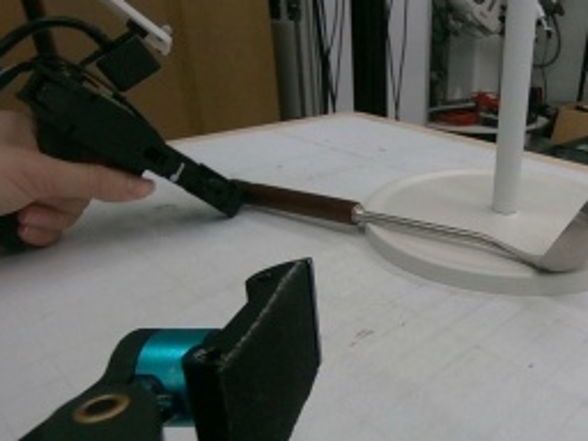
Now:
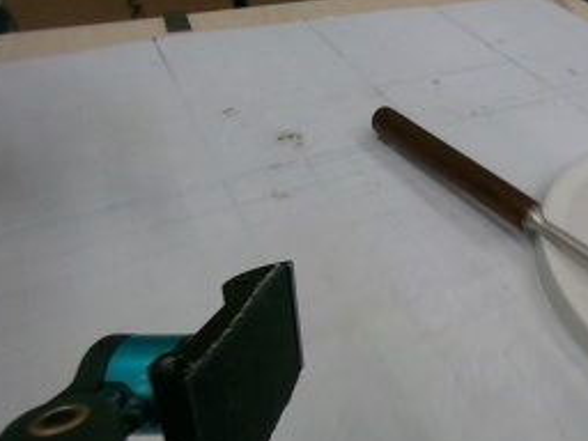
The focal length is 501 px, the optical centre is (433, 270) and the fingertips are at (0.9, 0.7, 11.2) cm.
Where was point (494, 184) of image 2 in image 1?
[324, 200]
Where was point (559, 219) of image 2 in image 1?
[377, 212]
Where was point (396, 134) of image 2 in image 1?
[249, 188]
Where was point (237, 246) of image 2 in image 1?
[146, 271]
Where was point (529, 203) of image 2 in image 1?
[352, 204]
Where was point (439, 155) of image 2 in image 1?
[281, 195]
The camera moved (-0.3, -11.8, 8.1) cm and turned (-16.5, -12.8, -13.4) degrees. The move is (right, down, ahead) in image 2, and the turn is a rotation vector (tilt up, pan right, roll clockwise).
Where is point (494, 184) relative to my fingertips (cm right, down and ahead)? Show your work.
Same point in image 1: (324, 200)
Lens distortion: small
Without the rotation = (324, 200) rotated by (16.5, 12.8, 13.4) degrees = (471, 34)
Shift in y = 34 − 184 = -150 px
Pixels from centre = 34 − 270 = -236 px
Depth = (focal length × move down − pixels from centre × move ahead) ÷ shift = (501 × (-11.8) − (-236) × 8.1) ÷ (-150) = (-5911.8 − (-1911.6)) ÷ (-150) = -4000.2 ÷ (-150) = 26.7 cm
Right of the camera = (x − centre x) × depth ÷ focal length = (494 − 433) × 26.7 ÷ 501 = 3.3 cm
Down from the camera = (y − centre y) × depth ÷ focal length = (184 − 270) × 26.7 ÷ 501 = -4.6 cm
Offset = (right, down, depth) − fingertips = (3.3, -4.6, 26.7) − (0.9, 0.7, 11.2) = (2.4, -5.3, 15.5) cm
Between the fingers? no
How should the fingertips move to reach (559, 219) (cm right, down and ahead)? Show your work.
Same point in image 1: (377, 212)
Lens distortion: small
Without the rotation = (377, 212) rotated by (16.5, 12.8, 13.4) degrees = (524, 58)
Shift in y = 58 − 219 = -161 px
Pixels from centre = 58 − 270 = -212 px
Depth = (focal length × move down − pixels from centre × move ahead) ÷ shift = (501 × (-11.8) − (-212) × 8.1) ÷ (-161) = (-5911.8 − (-1717.2)) ÷ (-161) = -4194.6 ÷ (-161) = 26.1 cm
Right of the camera = (x − centre x) × depth ÷ focal length = (559 − 433) × 26.1 ÷ 501 = 6.6 cm
Down from the camera = (y − centre y) × depth ÷ focal length = (219 − 270) × 26.1 ÷ 501 = -2.7 cm
Offset = (right, down, depth) − fingertips = (6.6, -2.7, 26.1) − (0.9, 0.7, 11.2) = (5.7, -3.4, 14.9) cm
Between the fingers? no
